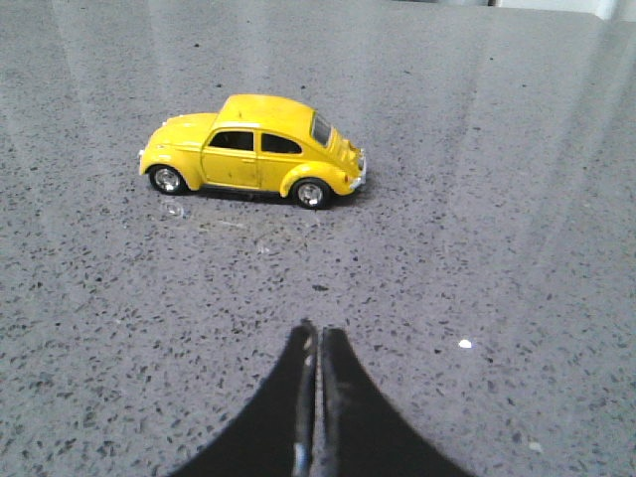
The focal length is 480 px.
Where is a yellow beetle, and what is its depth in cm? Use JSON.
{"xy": [253, 151], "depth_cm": 22.2}
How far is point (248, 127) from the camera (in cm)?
21.9
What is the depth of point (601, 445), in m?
0.14
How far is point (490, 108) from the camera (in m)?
0.34
